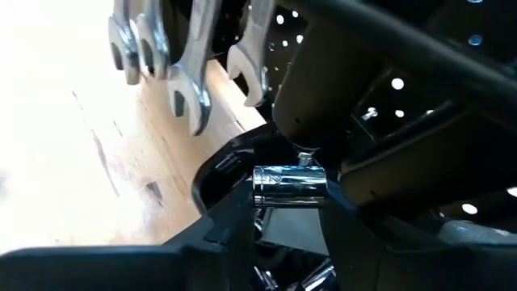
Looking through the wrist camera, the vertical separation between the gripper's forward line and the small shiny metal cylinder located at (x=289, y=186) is 0.8cm up.
